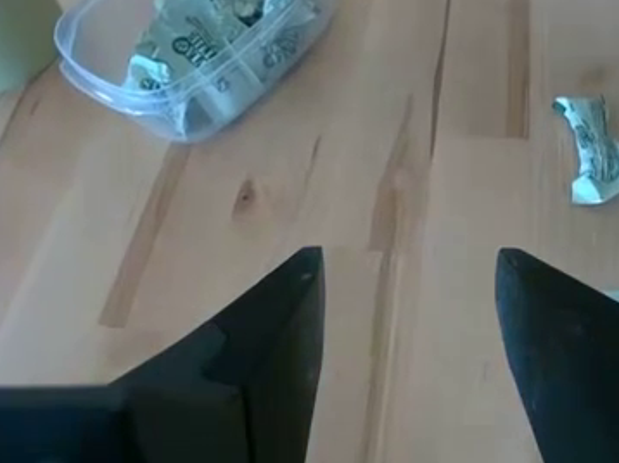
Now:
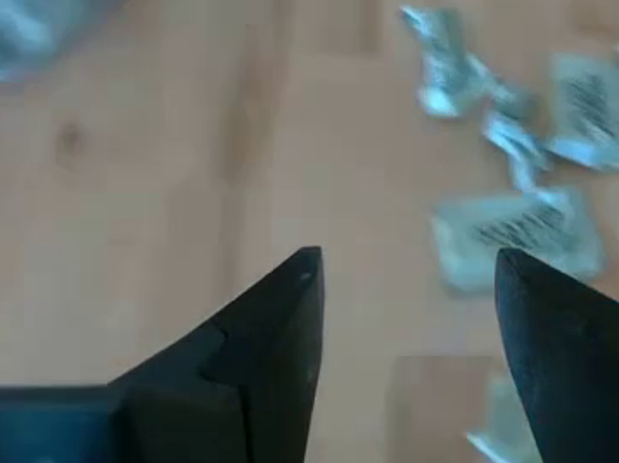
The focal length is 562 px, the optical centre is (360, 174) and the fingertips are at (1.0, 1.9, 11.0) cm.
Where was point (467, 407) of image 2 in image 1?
out of view
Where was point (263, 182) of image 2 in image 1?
[414, 254]
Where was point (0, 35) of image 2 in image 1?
[195, 104]
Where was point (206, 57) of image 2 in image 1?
[366, 133]
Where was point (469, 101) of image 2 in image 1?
[618, 192]
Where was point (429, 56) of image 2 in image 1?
[578, 145]
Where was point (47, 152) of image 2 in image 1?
[227, 208]
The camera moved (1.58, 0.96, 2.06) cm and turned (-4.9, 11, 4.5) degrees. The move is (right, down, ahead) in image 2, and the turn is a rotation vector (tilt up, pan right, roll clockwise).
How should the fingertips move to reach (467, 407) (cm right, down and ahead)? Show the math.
Match in image 1: out of view, so can't triangulate
Depth ~ 18.0 cm
Right of the camera = (x - centre x) * depth / focal length = (467 - 360) * 18.0 / 562 = 3.4 cm
Down from the camera = (y - centre y) * depth / focal length = (407 - 174) * 18.0 / 562 = 7.5 cm
Offset = (right, down, depth) - fingertips = (3.4, 7.5, 18.0) - (1.0, 1.9, 11.0) = (2.4, 5.6, 7.0) cm
Between the fingers? no
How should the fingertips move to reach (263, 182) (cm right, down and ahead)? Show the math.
Match in image 1: (414, 254)
Lens distortion: small
Without the rotation = (414, 254) rotated by (4.9, -11, -4.5) degrees = (310, 205)
Parallax in x = 310 - 263 = 47 px
Pixels from centre = 310 - 360 = -50 px
Depth = (focal length * move right - pixels from centre * move ahead) / parallax = (562 * 1.58 - (-50) * 2.06) / 47 = (887.96 - (-103)) / 47 = 990.96 / 47 = 21.1 cm
Right of the camera = (x - centre x) * depth / focal length = (263 - 360) * 21.1 / 562 = -3.6 cm
Down from the camera = (y - centre y) * depth / focal length = (182 - 174) * 21.1 / 562 = 0.3 cm
Offset = (right, down, depth) - fingertips = (-3.6, 0.3, 21.1) - (1.0, 1.9, 11.0) = (-4.6, -1.6, 10.1) cm
Between the fingers? no
